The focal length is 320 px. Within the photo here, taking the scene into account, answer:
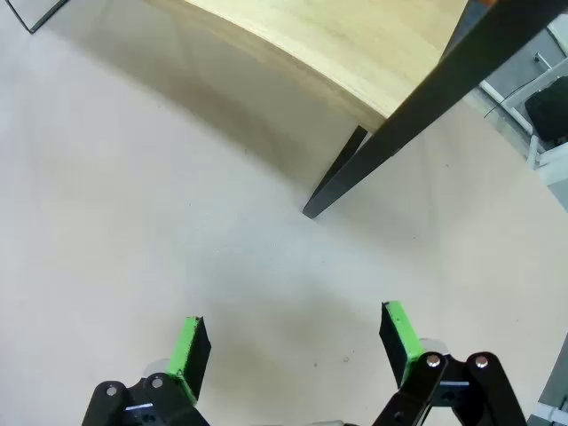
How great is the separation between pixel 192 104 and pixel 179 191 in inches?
3.08

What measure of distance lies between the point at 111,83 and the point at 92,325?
0.736 feet

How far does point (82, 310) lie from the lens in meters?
0.231

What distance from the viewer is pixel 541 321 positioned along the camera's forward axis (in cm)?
21.8

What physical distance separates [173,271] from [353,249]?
0.446 ft

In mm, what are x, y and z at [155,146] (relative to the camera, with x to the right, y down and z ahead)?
(-102, -64, 254)

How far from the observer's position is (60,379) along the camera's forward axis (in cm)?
22.0

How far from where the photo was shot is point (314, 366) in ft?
0.725

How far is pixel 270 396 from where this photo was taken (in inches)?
8.58

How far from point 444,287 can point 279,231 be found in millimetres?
137

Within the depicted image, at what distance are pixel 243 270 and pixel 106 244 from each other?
117mm

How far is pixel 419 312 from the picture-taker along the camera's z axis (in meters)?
0.226

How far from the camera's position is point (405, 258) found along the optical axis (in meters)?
0.233

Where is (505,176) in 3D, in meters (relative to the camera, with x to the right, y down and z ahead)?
(0.206, -0.043, 0.241)

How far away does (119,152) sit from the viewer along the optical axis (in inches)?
10.01

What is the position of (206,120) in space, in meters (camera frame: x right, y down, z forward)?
(-0.059, -0.085, 0.256)

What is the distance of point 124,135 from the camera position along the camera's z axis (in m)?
0.257

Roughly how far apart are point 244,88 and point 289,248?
14.1 cm
